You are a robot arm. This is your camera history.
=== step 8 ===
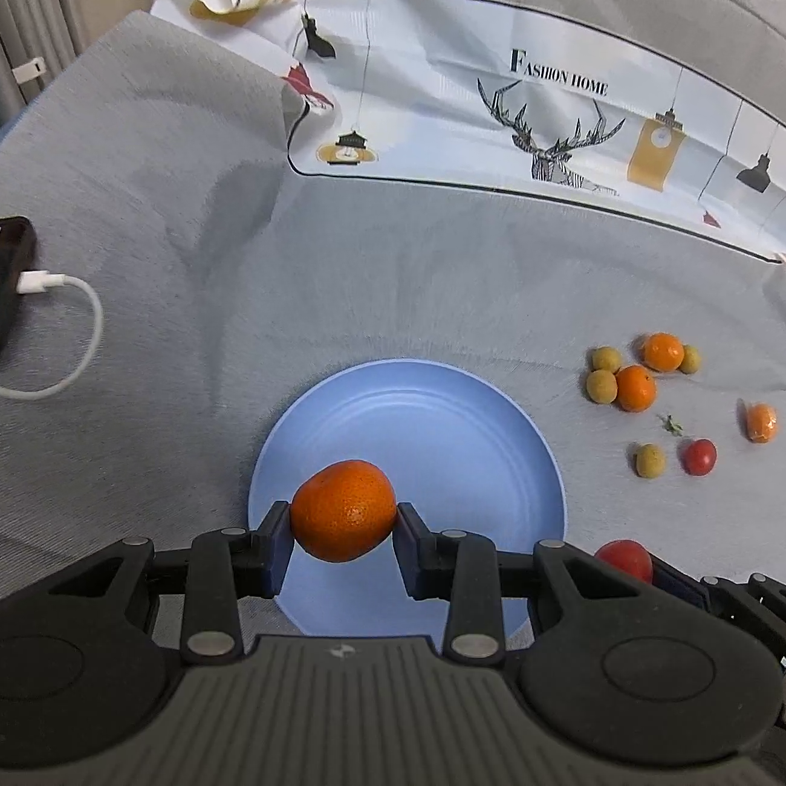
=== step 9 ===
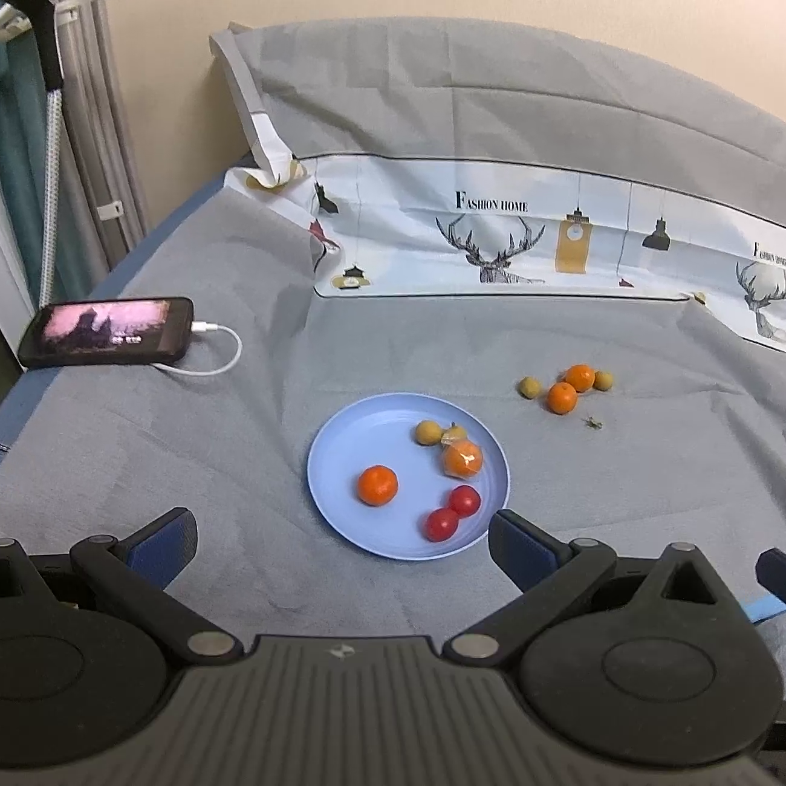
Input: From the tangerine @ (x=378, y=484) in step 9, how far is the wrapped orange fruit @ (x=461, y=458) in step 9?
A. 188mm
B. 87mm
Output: B.
